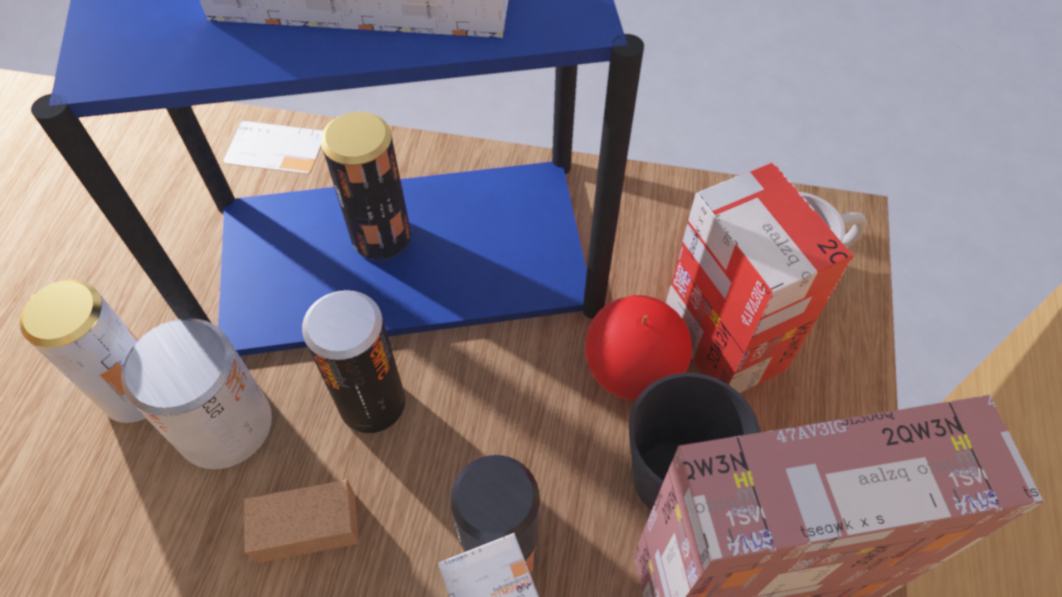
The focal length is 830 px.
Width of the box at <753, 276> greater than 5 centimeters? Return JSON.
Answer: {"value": true}
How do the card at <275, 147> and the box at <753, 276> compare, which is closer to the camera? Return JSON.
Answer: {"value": "box"}
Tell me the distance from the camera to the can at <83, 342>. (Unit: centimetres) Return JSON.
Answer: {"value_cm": 56}
